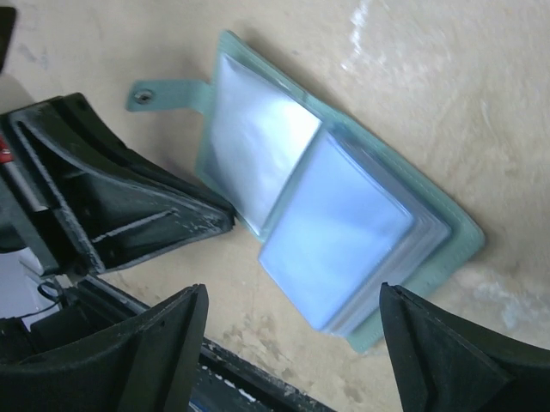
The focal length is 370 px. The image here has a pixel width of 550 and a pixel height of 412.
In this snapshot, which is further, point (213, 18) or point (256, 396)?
point (256, 396)

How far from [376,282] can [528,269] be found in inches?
2.41

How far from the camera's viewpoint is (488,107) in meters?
0.13

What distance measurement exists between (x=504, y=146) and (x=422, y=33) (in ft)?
0.17

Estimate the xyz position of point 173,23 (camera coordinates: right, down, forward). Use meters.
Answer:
(-0.062, -0.112, 0.233)

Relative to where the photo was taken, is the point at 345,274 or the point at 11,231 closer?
the point at 345,274

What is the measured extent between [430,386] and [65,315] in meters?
0.52

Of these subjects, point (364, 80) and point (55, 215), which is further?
point (55, 215)

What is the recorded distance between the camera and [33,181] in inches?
7.82

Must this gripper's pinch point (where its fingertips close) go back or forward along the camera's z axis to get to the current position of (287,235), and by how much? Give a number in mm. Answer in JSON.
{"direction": "forward", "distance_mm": 50}

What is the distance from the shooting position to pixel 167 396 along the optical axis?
105mm

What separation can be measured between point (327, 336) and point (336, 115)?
0.14m

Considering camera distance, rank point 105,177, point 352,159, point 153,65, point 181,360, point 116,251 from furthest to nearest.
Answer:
1. point 153,65
2. point 116,251
3. point 105,177
4. point 352,159
5. point 181,360

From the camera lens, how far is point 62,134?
203 millimetres

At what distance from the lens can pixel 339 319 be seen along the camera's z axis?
0.615 ft

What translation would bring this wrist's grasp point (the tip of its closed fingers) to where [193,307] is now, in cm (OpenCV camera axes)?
(-3.5, -0.2, -1.4)

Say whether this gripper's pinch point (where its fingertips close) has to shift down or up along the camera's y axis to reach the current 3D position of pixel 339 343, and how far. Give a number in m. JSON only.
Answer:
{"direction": "down", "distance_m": 0.047}

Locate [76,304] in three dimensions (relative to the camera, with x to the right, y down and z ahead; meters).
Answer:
(-0.267, 0.133, 0.516)

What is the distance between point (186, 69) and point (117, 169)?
7.7cm

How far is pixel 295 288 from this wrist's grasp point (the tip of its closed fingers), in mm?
55

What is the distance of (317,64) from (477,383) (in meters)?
0.15

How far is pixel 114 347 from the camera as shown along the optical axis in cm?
8.3

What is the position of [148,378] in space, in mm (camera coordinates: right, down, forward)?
(-31, 43, 93)

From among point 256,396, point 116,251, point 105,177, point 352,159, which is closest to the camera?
point 352,159

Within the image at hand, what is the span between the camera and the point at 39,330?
474mm

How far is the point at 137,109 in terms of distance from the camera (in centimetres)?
21.5

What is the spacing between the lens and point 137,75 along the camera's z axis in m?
0.28
